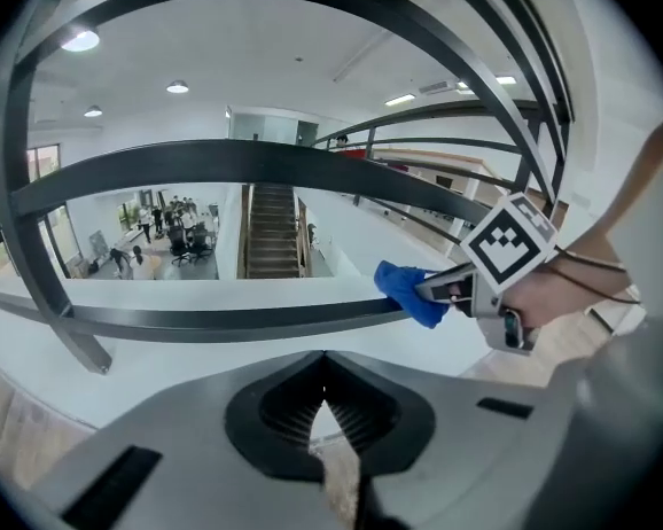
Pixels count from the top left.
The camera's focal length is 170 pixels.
So which is further, the point at 371,220 or the point at 338,203?
=> the point at 338,203
Give the depth of the point at 234,121 relative to the camera.
=> approx. 4.93 meters
Tell me how far into the scene the point at 273,244 sits, measured from the camera.
=> approx. 4.19 meters
